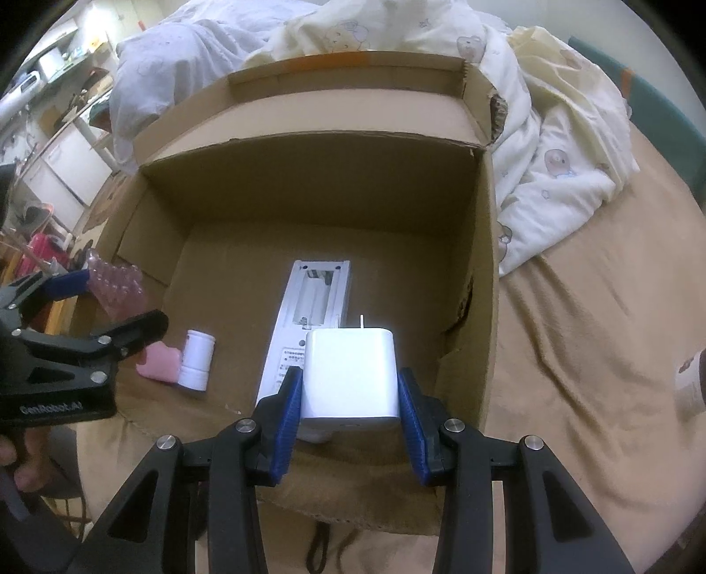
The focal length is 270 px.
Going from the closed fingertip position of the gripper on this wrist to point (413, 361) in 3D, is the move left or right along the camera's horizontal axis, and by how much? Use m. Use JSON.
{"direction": "right", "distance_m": 0.042}

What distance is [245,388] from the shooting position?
0.634 ft

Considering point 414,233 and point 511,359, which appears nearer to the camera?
point 511,359

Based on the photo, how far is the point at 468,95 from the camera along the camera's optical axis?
0.551 feet

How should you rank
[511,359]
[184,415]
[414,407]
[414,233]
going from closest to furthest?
[414,407]
[184,415]
[511,359]
[414,233]

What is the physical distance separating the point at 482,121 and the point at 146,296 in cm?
31.8

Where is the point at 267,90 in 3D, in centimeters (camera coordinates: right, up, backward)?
(-10.2, 26.3, -24.2)

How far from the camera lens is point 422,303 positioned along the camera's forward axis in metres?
0.197

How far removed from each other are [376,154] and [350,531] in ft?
0.799

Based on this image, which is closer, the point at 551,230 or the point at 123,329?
the point at 123,329

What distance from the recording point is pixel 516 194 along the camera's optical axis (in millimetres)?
208

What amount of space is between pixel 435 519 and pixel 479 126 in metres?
0.209

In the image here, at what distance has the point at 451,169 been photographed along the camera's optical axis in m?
0.134

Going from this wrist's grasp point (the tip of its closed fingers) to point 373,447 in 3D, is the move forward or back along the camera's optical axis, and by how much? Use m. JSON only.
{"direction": "forward", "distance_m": 0.037}

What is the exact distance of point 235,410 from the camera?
0.614 ft

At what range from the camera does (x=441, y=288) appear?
0.648 feet

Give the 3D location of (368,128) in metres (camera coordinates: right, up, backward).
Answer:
(0.010, 0.099, -0.128)

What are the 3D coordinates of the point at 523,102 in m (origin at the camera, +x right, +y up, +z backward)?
(0.196, 0.231, -0.196)

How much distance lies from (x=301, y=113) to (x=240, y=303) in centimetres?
16.3

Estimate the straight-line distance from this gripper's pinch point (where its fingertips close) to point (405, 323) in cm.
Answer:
7.9

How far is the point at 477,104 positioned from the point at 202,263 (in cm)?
28.0

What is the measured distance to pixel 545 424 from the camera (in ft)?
0.495

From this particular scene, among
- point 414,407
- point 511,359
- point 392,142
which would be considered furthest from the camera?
point 511,359

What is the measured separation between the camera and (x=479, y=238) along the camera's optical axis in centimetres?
11.9

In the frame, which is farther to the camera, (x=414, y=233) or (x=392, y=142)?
(x=414, y=233)

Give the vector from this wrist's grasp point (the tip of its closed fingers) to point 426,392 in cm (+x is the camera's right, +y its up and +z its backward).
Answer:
(5.0, -2.3, -4.7)

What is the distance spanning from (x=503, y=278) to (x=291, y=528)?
0.261 m
